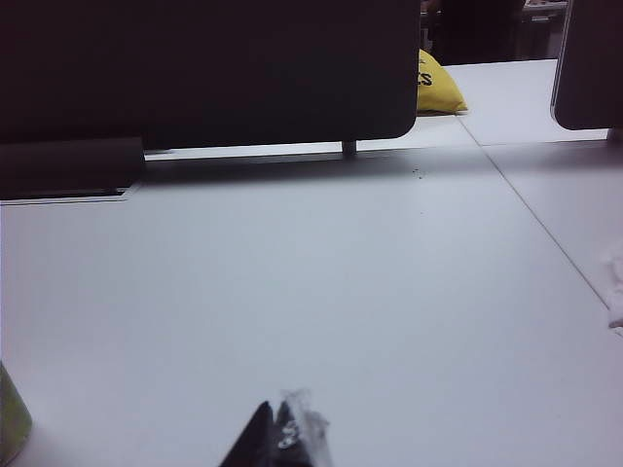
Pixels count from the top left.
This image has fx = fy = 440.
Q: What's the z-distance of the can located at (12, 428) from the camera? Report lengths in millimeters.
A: 259 mm.
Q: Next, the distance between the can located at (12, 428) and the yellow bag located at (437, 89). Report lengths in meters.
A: 0.820 m.
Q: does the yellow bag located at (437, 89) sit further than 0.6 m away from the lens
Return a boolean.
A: True
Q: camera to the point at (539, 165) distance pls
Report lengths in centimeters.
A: 60.9 cm.
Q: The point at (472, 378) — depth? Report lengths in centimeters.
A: 29.3 cm.
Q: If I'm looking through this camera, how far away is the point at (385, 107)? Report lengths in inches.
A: 25.4 in.
